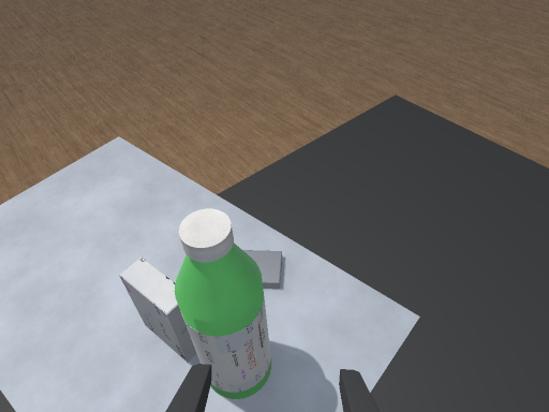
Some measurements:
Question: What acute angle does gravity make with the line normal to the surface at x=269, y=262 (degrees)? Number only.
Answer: 0

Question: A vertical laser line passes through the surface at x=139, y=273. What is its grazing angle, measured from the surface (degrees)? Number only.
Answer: 90

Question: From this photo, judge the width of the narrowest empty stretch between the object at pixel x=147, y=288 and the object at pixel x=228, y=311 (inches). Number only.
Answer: 0.3

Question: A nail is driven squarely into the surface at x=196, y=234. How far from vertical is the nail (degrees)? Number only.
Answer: 0

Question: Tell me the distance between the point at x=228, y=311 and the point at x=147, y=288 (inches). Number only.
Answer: 4.0

